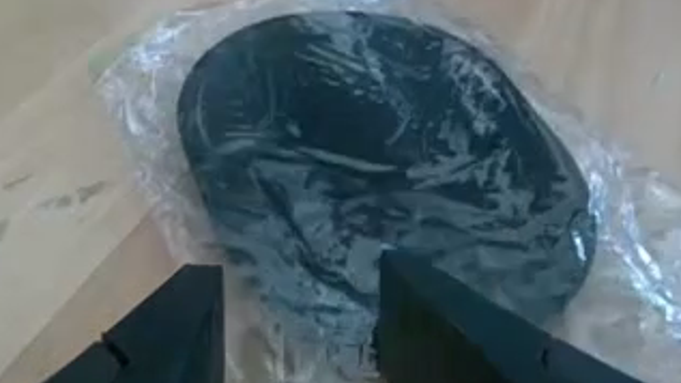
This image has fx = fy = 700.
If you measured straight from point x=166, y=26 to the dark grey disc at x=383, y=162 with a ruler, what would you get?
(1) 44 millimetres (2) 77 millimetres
2
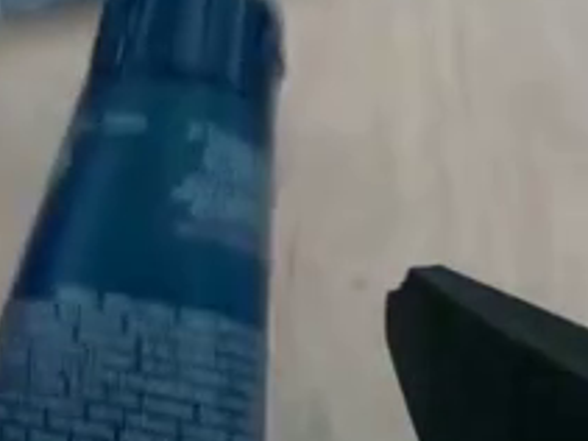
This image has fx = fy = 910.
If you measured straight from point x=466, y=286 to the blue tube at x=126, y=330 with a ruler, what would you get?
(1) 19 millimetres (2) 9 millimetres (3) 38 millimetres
3
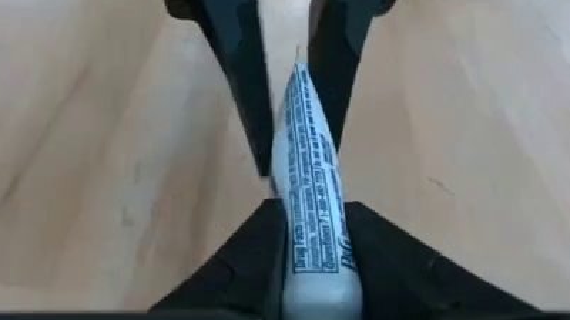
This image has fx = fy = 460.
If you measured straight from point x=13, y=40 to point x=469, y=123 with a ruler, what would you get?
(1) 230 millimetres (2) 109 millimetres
1
